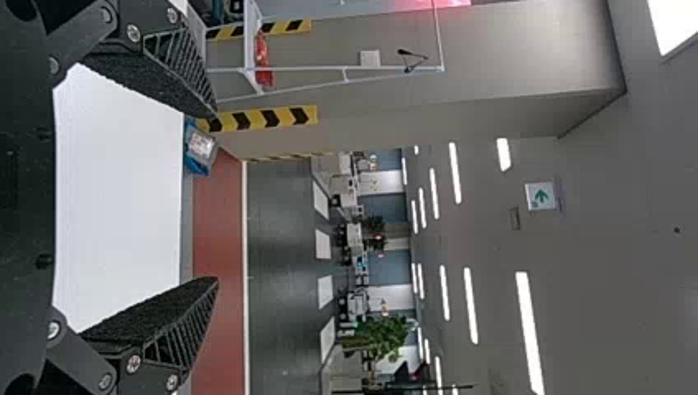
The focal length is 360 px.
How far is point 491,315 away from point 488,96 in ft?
13.04

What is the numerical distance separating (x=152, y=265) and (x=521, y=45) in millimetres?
2431

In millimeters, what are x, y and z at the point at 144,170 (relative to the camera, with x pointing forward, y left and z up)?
(484, 287, 35)

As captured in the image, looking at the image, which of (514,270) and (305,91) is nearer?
(305,91)

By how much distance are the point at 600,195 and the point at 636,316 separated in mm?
804

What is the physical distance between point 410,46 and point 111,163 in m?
2.19

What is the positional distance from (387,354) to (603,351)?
6.75 metres

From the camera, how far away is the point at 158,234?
1.667ft

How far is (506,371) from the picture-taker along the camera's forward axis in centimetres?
470.0

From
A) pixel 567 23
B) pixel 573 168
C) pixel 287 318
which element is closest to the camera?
pixel 567 23

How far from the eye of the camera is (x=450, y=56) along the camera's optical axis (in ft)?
7.41

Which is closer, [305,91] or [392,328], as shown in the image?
[305,91]

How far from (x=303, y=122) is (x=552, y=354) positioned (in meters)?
3.11

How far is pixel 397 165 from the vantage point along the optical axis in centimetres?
1137.4

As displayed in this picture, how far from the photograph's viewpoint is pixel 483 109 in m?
2.32

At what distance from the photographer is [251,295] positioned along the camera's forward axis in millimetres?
3344

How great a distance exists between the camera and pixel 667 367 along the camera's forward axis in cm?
200.3

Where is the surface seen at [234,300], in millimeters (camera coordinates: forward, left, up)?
(2903, 976, -851)

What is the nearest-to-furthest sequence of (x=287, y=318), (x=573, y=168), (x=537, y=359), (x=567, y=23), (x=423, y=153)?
(x=567, y=23), (x=573, y=168), (x=537, y=359), (x=287, y=318), (x=423, y=153)

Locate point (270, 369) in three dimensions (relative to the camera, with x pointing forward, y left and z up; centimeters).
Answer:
(370.1, 87.0, -180.7)

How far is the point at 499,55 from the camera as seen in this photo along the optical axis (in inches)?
87.93

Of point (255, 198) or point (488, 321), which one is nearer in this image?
point (255, 198)

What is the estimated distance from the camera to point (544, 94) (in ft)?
7.11
